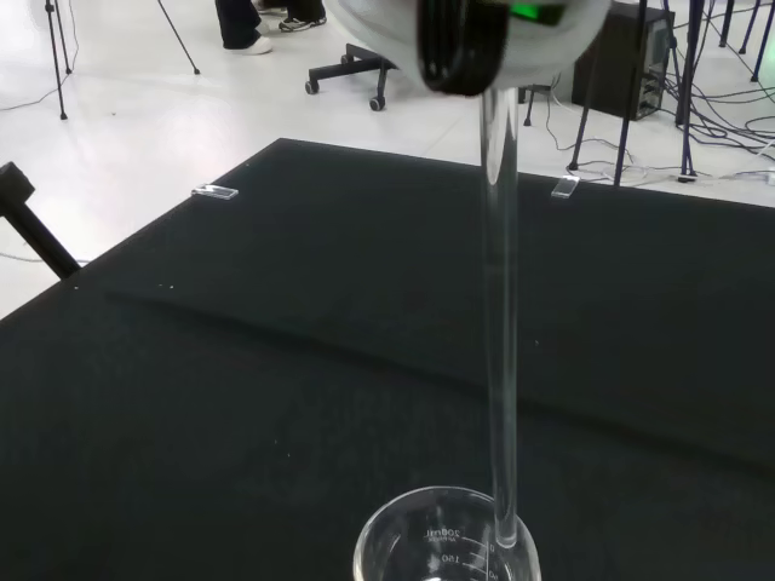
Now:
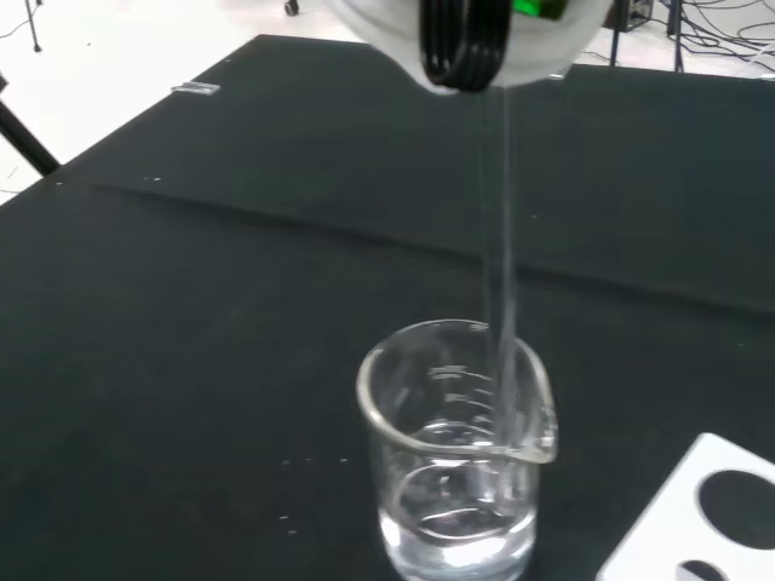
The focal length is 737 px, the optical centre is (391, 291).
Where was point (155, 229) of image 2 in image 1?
[165, 340]
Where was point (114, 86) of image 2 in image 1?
[136, 158]
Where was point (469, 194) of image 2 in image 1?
[473, 315]
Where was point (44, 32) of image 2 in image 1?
[71, 103]
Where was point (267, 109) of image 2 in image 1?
[281, 216]
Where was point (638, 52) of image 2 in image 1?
[647, 141]
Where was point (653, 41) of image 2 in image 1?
[661, 130]
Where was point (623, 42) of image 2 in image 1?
[632, 131]
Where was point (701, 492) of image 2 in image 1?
out of view
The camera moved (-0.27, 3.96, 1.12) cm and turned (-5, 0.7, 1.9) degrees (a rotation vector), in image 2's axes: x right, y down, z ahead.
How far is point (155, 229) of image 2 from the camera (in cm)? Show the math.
In image 1: (165, 340)
Lens distortion: small
Corrected for the turn = (165, 340) rotated by (5, -0.7, -1.9) degrees = (156, 283)
Disparity in y = 283 - 229 = 54 px
Pixels from centre = 283 - 291 = -8 px
Depth = (focal length * move down - pixels from centre * move ahead) / disparity = (737 * 3.96 - (-8) * 1.12) / 54 = (2918.52 - (-8.96)) / 54 = 2927.48 / 54 = 54.2 cm
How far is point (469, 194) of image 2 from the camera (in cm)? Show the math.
In image 1: (473, 315)
Lens distortion: small
Corrected for the turn = (473, 315) rotated by (5, -0.7, -1.9) degrees = (464, 248)
Disparity in y = 248 - 194 = 54 px
Pixels from centre = 248 - 291 = -43 px
Depth = (focal length * move down - pixels from centre * move ahead) / disparity = (737 * 3.96 - (-43) * 1.12) / 54 = (2918.52 - (-48.16)) / 54 = 2966.68 / 54 = 54.9 cm
